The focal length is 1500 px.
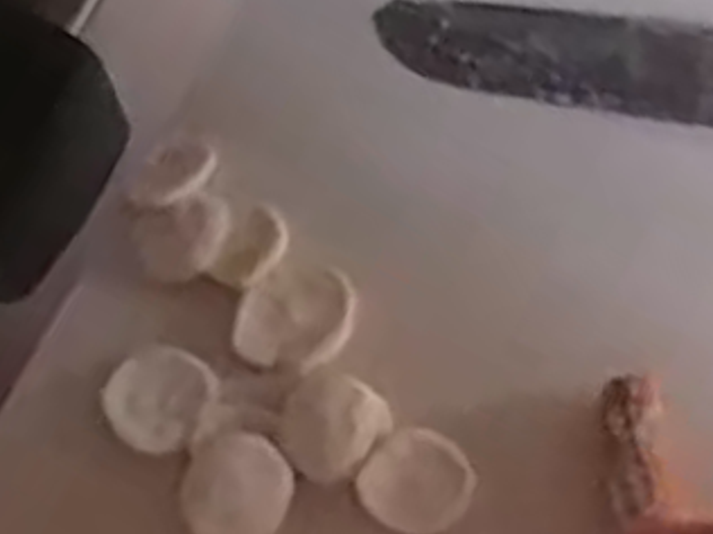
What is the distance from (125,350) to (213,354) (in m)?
0.03

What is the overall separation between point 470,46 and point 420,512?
19.4cm

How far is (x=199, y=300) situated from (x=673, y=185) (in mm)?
189

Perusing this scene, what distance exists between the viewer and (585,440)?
53.9 centimetres

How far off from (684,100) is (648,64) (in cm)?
2.2

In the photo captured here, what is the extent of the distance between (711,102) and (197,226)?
0.676 ft

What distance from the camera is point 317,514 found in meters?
0.53

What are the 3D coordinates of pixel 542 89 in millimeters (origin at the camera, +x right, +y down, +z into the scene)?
(75, -72, 596)

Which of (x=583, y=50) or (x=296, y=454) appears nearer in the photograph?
(x=296, y=454)

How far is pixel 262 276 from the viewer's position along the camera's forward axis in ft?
1.86

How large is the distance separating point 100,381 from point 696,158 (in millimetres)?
242

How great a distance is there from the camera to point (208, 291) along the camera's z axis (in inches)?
22.42

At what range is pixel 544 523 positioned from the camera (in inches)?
20.80

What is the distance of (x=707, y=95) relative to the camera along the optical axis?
22.89 inches

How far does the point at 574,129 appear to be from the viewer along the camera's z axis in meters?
0.59

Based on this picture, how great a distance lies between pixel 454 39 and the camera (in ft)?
2.00

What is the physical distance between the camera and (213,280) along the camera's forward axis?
57.1 centimetres

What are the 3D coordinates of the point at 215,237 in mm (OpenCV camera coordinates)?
(-53, -11, 574)

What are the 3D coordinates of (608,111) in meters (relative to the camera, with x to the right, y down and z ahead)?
(0.100, -0.062, 0.588)

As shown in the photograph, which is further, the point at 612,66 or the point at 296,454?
the point at 612,66
